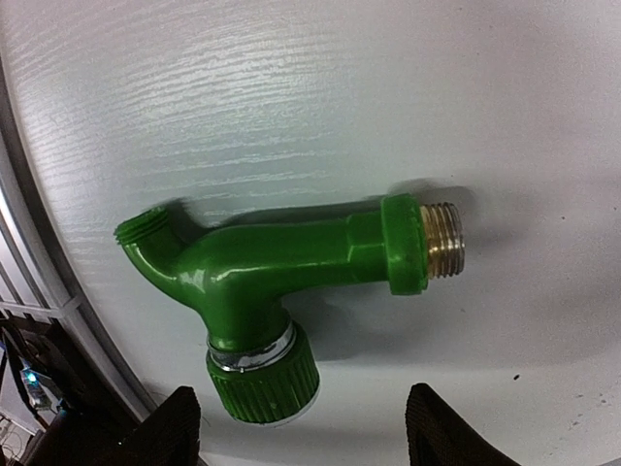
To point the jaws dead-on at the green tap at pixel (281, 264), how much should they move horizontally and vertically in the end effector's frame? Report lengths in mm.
8 mm left, 43 mm up

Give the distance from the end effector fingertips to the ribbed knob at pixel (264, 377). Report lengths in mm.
roughly 16 mm

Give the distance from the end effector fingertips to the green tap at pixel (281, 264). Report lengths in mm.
roughly 45 mm

